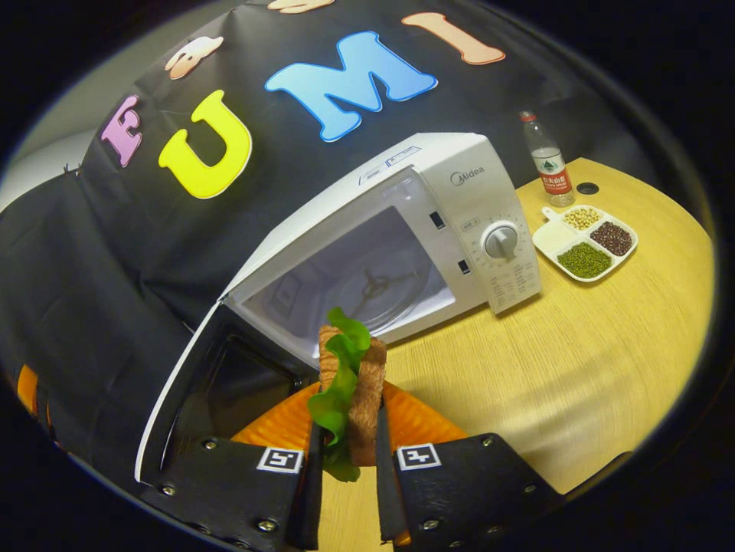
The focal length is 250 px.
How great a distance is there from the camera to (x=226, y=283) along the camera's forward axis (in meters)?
0.697

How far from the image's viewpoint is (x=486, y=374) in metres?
0.249

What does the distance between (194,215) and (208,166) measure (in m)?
0.171

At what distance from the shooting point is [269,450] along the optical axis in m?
0.058

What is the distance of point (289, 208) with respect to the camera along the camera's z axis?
1.867 ft

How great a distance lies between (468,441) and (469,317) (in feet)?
0.968

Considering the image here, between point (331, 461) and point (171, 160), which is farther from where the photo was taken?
point (171, 160)

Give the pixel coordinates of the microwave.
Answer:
(389, 230)

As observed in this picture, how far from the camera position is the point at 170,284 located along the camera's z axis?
692 millimetres

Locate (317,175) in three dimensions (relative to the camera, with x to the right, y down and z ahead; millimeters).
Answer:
(-113, -267, 524)

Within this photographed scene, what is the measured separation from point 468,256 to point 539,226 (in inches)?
10.64

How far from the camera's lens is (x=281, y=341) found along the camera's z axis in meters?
0.338

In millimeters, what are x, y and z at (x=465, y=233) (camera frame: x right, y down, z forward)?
(97, -48, 227)

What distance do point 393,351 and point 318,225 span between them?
248 millimetres

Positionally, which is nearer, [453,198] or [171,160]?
[453,198]

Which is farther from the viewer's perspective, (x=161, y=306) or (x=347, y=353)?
(x=161, y=306)

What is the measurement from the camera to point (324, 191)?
513 mm

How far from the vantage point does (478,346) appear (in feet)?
0.942
